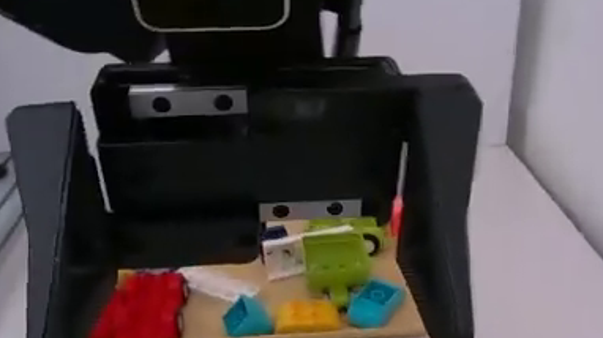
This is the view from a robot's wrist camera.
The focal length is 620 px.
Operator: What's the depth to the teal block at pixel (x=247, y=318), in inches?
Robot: The depth is 22.1 in.
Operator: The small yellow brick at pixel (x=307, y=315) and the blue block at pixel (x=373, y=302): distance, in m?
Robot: That's roughly 0.064 m.
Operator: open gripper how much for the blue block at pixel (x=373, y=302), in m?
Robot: It measures about 0.039 m.
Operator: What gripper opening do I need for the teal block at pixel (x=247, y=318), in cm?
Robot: That'd be about 4.2 cm.
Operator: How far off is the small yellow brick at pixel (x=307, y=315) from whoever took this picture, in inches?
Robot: 22.4 in.
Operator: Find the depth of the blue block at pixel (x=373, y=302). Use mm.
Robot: Approximately 582 mm.
